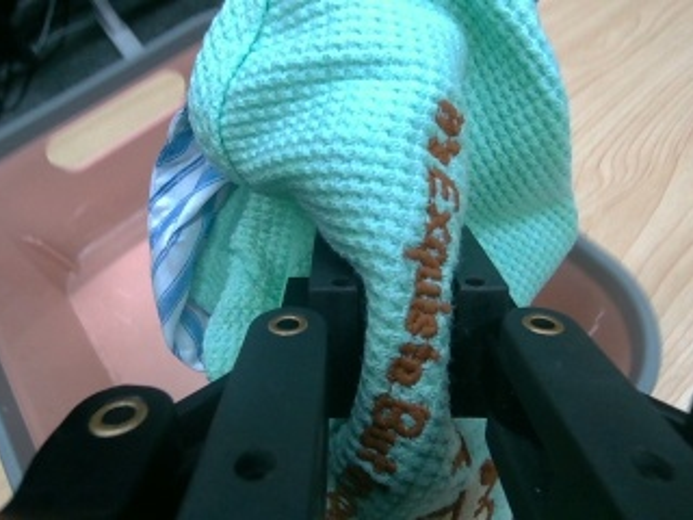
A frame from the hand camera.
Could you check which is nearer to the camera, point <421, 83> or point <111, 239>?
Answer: point <421, 83>
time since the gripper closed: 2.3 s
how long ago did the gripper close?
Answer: 2.3 seconds ago
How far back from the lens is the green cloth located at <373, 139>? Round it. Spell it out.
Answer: eight centimetres
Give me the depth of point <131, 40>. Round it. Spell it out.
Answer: one hundred thirty-one centimetres
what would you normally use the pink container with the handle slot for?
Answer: it's normally used for holding or carrying things.
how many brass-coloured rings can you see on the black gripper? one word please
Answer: three
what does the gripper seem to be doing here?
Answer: picking up a cloth
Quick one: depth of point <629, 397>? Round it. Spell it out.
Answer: six centimetres
